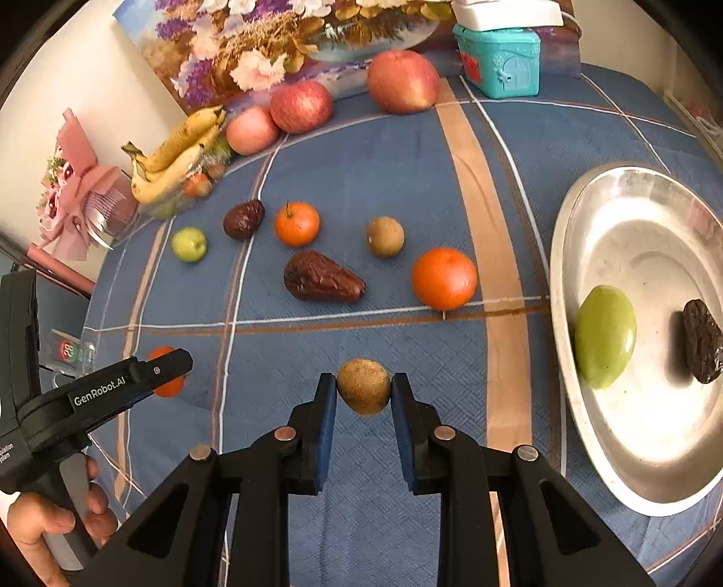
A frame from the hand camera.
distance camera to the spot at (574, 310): 5 inches
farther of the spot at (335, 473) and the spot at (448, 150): the spot at (448, 150)
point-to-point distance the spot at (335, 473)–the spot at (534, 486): 5 inches
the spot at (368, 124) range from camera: 10 inches
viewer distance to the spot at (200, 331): 9 inches
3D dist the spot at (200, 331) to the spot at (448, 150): 11 inches
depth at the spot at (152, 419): 9 inches
